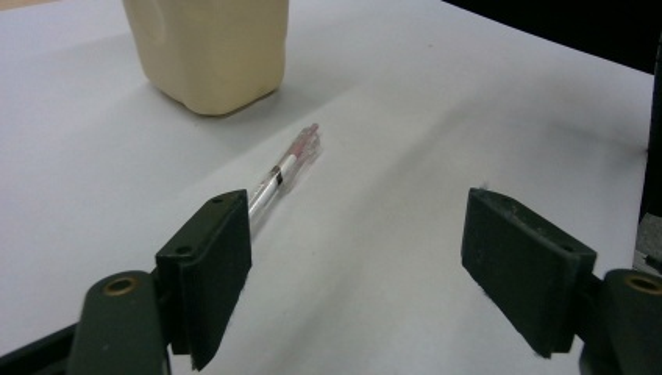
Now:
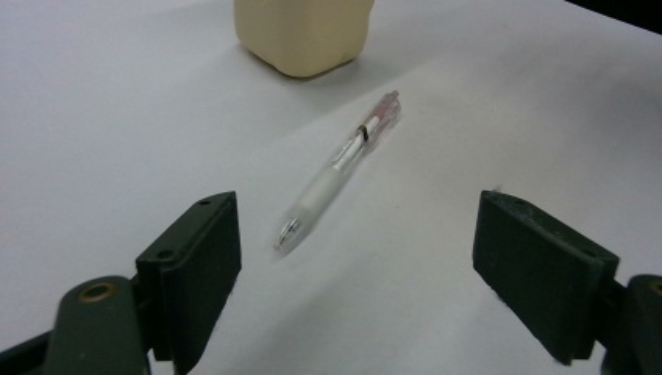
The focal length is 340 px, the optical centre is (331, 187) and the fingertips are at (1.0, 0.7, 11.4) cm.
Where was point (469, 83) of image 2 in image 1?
[393, 108]
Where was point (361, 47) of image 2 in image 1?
[280, 78]
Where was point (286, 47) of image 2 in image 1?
[193, 87]
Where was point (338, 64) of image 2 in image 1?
[257, 98]
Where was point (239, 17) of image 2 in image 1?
[144, 56]
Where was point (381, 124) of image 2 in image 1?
[299, 161]
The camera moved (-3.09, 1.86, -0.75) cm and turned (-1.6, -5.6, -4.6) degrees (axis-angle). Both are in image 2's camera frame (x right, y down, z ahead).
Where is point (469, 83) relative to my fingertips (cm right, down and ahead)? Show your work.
In image 1: (393, 108)
Lens distortion: small
With the camera's turn undone = (393, 108) rotated by (1.6, 5.6, 4.6) degrees = (435, 103)
Parallax in x = 435 − 469 = -34 px
Pixels from centre = 435 − 331 = 104 px
Depth = (focal length × move right − pixels from centre × move ahead) ÷ parallax = (340 × (-3.09) − 104 × (-0.75)) ÷ (-34) = (-1050.6 − (-78)) ÷ (-34) = -972.6 ÷ (-34) = 28.6 cm
Right of the camera = (x − centre x) × depth ÷ focal length = (469 − 331) × 28.6 ÷ 340 = 11.6 cm
Down from the camera = (y − centre y) × depth ÷ focal length = (83 − 187) × 28.6 ÷ 340 = -8.7 cm
From the fingertips = (right, down, depth) − fingertips = (11.6, -8.7, 28.6) − (1.0, 0.7, 11.4) = (10.6, -9.4, 17.2) cm
Would closing now pinch that exact spot? no
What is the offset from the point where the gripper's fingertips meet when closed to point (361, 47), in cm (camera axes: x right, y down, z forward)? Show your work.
In image 1: (280, 78)
Lens distortion: small
With the camera's turn undone = (280, 78) rotated by (1.6, 5.6, 4.6) degrees = (322, 66)
Parallax in x = 322 − 361 = -39 px
Pixels from centre = 322 − 331 = -9 px
Depth = (focal length × move right − pixels from centre × move ahead) ÷ parallax = (340 × (-3.09) − (-9) × (-0.75)) ÷ (-39) = (-1050.6 − 6.75) ÷ (-39) = -1057.35 ÷ (-39) = 27.1 cm
Right of the camera = (x − centre x) × depth ÷ focal length = (361 − 331) × 27.1 ÷ 340 = 2.4 cm
Down from the camera = (y − centre y) × depth ÷ focal length = (47 − 187) × 27.1 ÷ 340 = -11.2 cm
From the fingertips = (right, down, depth) − fingertips = (2.4, -11.2, 27.1) − (1.0, 0.7, 11.4) = (1.4, -11.9, 15.7) cm
Would closing now pinch that exact spot? no
